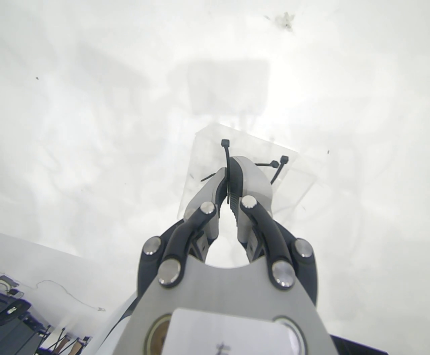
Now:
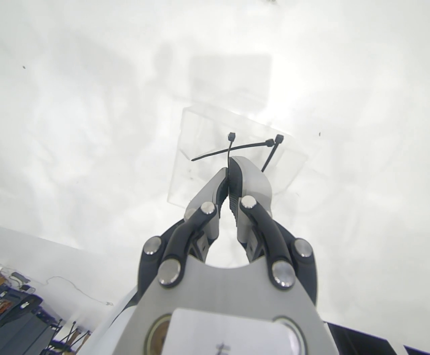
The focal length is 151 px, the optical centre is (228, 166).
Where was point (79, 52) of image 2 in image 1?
[93, 66]
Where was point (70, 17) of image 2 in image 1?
[85, 32]
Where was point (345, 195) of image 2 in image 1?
[349, 210]
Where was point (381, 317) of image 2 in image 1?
[381, 329]
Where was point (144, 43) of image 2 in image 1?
[159, 61]
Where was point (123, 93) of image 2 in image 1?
[134, 106]
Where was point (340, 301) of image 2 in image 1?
[342, 313]
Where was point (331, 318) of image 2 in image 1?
[332, 330]
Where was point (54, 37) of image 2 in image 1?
[68, 50]
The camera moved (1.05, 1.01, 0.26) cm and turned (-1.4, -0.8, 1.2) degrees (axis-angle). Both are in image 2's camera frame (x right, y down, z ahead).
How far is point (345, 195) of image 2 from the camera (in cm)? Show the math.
Match in image 1: (349, 210)
Lens distortion: small
Without the rotation = (349, 210) rotated by (1.4, 0.8, -1.2) degrees = (353, 204)
Parallax in y = 204 - 195 = 9 px, too small to triangulate
Depth ≈ 15.7 cm
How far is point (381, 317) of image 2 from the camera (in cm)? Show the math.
Match in image 1: (381, 329)
Lens distortion: too large to triangulate
Depth ≈ 24.8 cm
